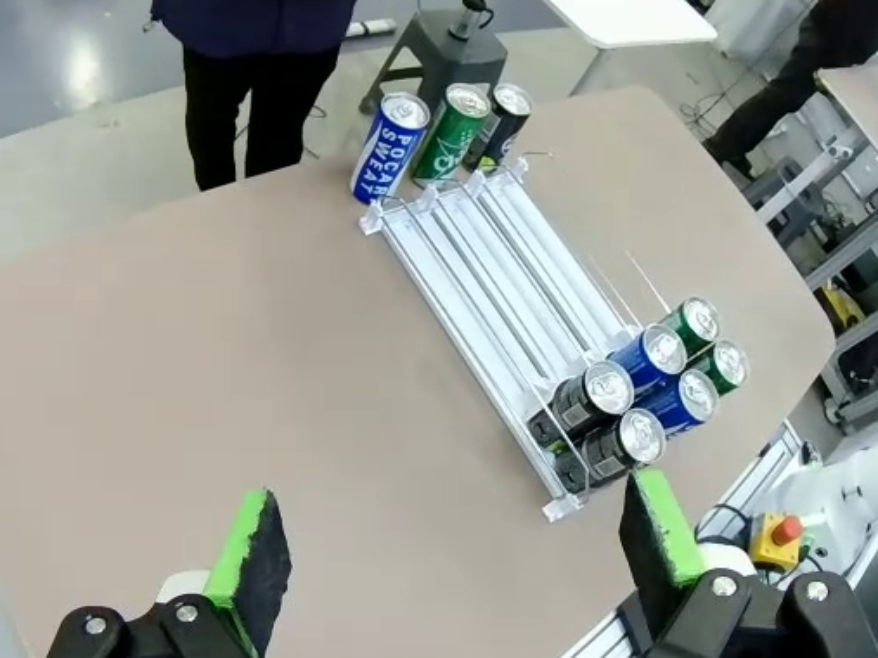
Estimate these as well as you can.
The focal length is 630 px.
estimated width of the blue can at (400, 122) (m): 0.05
